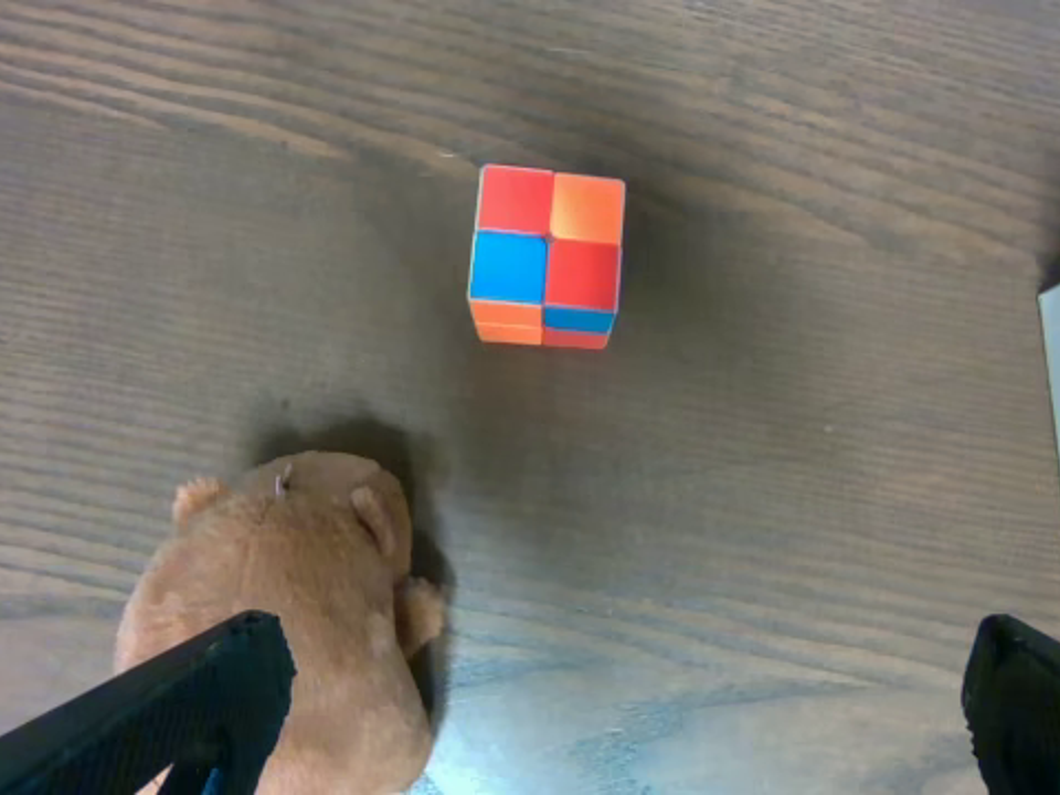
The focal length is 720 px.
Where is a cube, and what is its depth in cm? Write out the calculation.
Position in the image: (546, 257)
Edge pixels: (474, 251), (619, 266)
Span in the image = √((619 - 474)² + (266 - 251)²) = 146 px
Physical span ≈ 4.8 cm
Depth = focal length × physical span / span in the image = 720 × 4.8 / 146 = 23.7 cm
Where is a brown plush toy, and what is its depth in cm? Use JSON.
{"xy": [290, 544], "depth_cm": 19.1}
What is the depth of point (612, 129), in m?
0.308
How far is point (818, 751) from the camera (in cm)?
26.8
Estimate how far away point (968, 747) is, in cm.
27.5
